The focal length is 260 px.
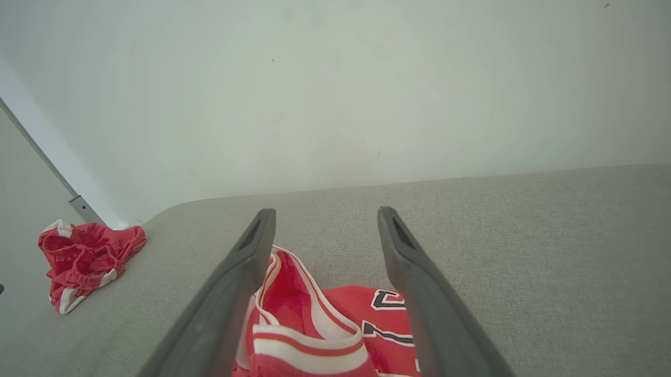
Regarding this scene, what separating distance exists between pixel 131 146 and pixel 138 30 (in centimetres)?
36.6

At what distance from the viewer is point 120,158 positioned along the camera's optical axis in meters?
0.854

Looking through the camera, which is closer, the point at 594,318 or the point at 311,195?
the point at 594,318

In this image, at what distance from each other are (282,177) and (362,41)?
1.229 feet

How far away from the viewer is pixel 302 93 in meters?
0.556

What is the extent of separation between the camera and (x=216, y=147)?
70.5 cm

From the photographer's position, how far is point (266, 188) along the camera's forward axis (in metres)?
0.730

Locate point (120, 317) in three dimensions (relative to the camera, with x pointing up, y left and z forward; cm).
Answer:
(-15.1, 29.6, 33.5)

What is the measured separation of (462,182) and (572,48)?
0.280 metres

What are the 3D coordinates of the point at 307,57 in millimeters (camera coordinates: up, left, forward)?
(304, 58, 513)

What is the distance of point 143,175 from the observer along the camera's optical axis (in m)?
0.867

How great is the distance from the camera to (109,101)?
28.85 inches

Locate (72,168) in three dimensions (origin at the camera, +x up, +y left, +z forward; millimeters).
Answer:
(147, 1006, 924)

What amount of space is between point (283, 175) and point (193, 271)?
37.5 cm

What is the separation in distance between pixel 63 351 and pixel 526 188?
674 millimetres

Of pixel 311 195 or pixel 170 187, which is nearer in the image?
pixel 311 195

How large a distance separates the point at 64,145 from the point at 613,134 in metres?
1.582

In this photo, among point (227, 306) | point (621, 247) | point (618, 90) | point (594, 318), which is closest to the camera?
point (227, 306)

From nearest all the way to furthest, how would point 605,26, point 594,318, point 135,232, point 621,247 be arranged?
1. point 594,318
2. point 621,247
3. point 605,26
4. point 135,232

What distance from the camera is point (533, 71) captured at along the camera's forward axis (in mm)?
420

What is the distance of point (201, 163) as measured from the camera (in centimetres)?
75.4

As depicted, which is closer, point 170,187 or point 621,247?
point 621,247

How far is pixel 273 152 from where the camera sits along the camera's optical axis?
658mm
